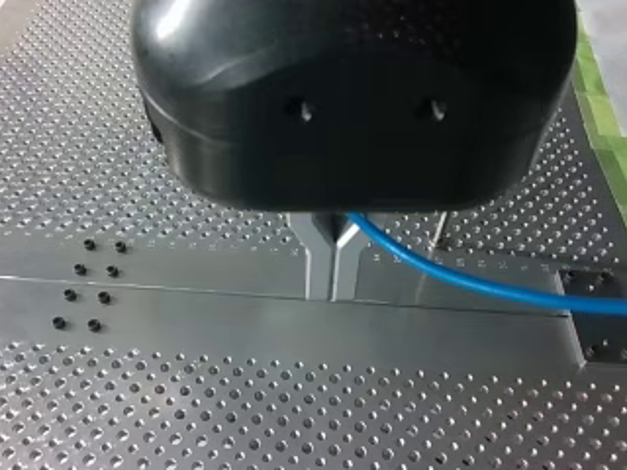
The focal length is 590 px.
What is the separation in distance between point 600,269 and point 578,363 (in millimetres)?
116

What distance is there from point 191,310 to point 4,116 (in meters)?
0.367

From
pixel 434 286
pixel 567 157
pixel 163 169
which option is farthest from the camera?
pixel 567 157

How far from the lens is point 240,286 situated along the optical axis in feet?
1.780

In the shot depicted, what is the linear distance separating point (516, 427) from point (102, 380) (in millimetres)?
329

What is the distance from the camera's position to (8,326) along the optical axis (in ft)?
1.641

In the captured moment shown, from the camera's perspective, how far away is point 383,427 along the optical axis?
46.5 cm

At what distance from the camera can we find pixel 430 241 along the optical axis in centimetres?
59.3

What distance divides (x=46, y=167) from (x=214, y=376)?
32.3 centimetres

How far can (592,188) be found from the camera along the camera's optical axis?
2.157 feet

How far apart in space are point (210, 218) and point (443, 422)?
294 mm

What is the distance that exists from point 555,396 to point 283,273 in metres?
0.252

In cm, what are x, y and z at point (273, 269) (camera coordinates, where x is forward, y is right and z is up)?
(55.9, -3.8, -3.2)

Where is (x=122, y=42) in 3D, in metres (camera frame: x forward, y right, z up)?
(0.812, -0.260, 0.263)

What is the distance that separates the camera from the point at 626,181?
26.38 inches

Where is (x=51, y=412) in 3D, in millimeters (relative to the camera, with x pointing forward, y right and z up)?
(451, -202, -137)

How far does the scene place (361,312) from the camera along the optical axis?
1.744ft

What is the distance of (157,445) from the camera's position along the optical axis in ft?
1.438

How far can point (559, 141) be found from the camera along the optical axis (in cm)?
71.1

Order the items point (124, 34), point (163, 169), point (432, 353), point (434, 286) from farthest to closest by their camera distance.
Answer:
point (124, 34), point (163, 169), point (434, 286), point (432, 353)

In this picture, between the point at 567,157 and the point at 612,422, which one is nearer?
the point at 612,422

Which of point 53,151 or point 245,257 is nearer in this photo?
point 245,257

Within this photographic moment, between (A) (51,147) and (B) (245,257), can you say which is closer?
(B) (245,257)
